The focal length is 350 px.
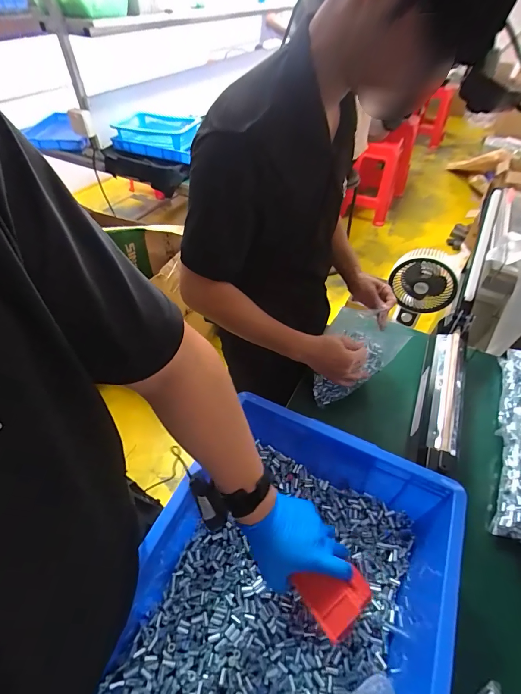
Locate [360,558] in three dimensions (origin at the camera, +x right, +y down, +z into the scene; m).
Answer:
(0.156, 0.330, 0.540)

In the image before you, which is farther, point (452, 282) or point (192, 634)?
point (452, 282)

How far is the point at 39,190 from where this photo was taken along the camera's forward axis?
184 mm

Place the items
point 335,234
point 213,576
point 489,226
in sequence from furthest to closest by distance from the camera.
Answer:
point 489,226 > point 335,234 > point 213,576

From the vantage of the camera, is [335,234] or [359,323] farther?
[359,323]

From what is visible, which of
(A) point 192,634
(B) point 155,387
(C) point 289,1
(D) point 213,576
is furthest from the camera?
(C) point 289,1

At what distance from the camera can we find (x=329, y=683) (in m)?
0.446

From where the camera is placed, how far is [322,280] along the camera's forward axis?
71.6 cm

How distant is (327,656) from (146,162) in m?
1.550

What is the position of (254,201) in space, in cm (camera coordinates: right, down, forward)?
(-0.8, -20.4, 48.4)

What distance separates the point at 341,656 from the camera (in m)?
0.464

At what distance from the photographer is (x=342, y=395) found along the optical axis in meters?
0.751

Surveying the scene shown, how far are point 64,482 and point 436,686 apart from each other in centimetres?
45.7

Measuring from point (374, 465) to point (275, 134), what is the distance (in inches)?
18.31

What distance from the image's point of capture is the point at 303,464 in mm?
601

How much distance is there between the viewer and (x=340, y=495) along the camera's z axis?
0.580 metres

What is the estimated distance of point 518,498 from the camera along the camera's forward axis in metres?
0.568

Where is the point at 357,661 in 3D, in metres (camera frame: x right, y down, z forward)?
(0.128, 0.416, 0.456)

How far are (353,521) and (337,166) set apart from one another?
60.2 centimetres

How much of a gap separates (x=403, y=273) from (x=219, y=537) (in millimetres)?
982

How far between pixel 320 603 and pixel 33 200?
50.1 centimetres

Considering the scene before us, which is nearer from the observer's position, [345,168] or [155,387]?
[155,387]

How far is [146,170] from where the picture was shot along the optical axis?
4.501 ft
